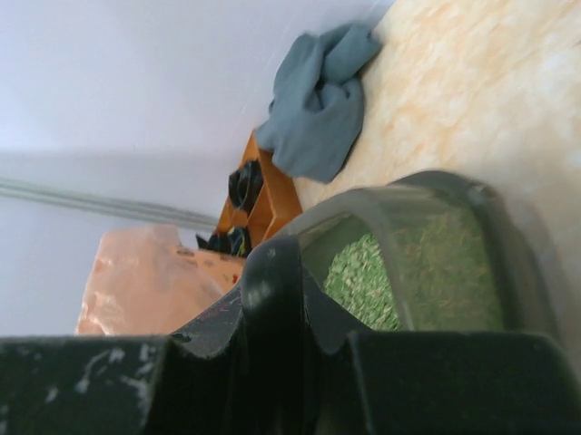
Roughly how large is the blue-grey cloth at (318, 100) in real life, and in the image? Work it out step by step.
Actual size ≈ 20.0 cm
Endpoints: (291, 176), (346, 24)
Size in pixels = √((346 - 291)² + (176 - 24)²) = 162 px
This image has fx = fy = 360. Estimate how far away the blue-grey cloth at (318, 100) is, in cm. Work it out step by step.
Distance from the camera = focal length · actual size / size in pixels = 360 · 20.0 / 162 = 44.4 cm
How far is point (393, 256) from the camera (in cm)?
16.2
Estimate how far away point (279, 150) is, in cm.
46.8
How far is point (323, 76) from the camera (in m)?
0.42
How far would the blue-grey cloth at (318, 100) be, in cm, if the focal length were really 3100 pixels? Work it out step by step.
Distance from the camera = focal length · actual size / size in pixels = 3100 · 20.0 / 162 = 382.7 cm
